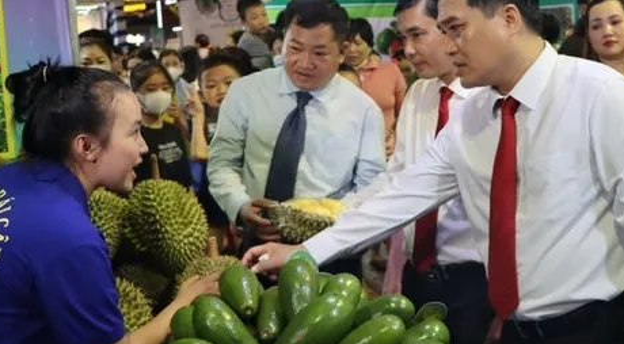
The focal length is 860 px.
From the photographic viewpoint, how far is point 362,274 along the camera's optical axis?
3560mm

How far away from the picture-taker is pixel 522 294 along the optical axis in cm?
210

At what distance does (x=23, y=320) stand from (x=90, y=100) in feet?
1.52

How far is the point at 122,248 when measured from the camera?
2294 mm

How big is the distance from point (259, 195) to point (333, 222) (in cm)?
80

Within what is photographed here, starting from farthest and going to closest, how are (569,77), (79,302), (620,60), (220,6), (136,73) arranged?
(220,6) → (136,73) → (620,60) → (569,77) → (79,302)

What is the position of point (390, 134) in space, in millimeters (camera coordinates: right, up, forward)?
(488, 233, 5369)

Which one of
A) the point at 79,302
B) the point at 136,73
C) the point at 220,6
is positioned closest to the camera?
the point at 79,302

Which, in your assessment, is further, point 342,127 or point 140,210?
point 342,127

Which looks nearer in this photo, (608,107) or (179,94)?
(608,107)

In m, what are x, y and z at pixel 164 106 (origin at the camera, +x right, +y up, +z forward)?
(-0.75, 0.34, 4.41)

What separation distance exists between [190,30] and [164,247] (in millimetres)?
9699

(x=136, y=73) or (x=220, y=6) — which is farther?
(x=220, y=6)

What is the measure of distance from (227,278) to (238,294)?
59mm

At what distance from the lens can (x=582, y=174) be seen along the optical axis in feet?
6.63

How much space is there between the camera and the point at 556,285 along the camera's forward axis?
2051 millimetres

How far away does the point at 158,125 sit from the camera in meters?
4.41

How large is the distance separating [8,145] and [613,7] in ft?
8.30

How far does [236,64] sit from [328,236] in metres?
2.88

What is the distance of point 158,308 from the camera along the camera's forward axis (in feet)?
7.34

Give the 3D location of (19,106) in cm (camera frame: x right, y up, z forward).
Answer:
(-65, 15, 194)

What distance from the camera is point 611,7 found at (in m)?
3.68

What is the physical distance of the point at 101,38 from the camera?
518 centimetres
